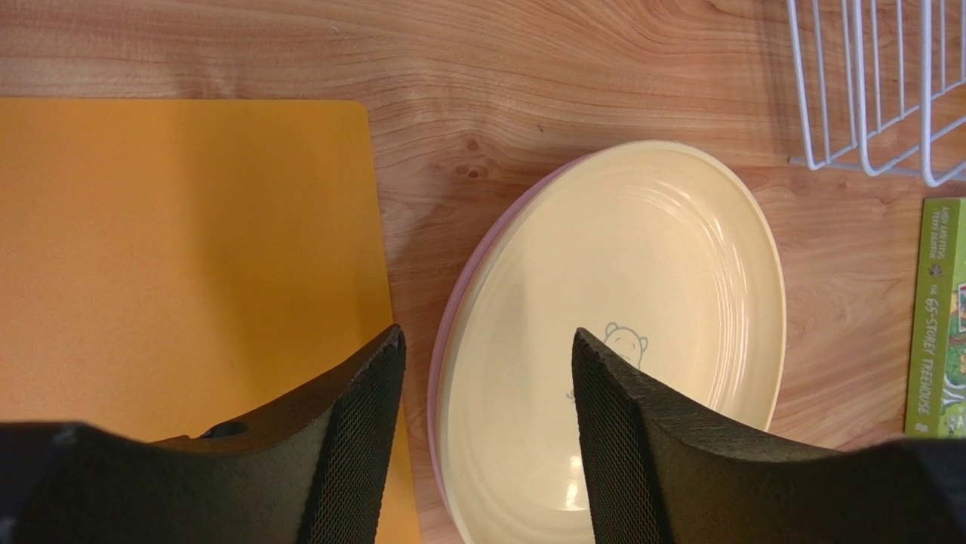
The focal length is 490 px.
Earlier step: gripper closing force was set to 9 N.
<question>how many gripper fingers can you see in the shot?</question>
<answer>Two gripper fingers are visible, both at the bottom of the frame.</answer>
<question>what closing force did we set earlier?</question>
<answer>The gripper closing force was set to 9 N.</answer>
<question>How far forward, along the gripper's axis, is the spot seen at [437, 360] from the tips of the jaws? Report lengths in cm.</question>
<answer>The remaining forward travel before the fingers are even with the spot seen at [437, 360] is 0.6 cm.</answer>
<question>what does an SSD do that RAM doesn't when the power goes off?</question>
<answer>An SSD keeps its stored data without power, while ordinary RAM loses its contents.</answer>
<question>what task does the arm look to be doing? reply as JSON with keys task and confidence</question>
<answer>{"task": "possibly reaching for the cream plate on the table", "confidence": "low"}</answer>
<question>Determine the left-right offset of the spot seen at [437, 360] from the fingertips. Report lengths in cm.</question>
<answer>To line the gripper up with the spot seen at [437, 360], it needs to move 1.8 cm to the left.</answer>
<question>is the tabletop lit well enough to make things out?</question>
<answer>Yes, the tabletop is lit well enough to see the wood grain and the objects on it clearly.</answer>
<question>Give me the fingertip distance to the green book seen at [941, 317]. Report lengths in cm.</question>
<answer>Measured at the fingertips, my distance to the green book seen at [941, 317] is 42.1 cm.</answer>
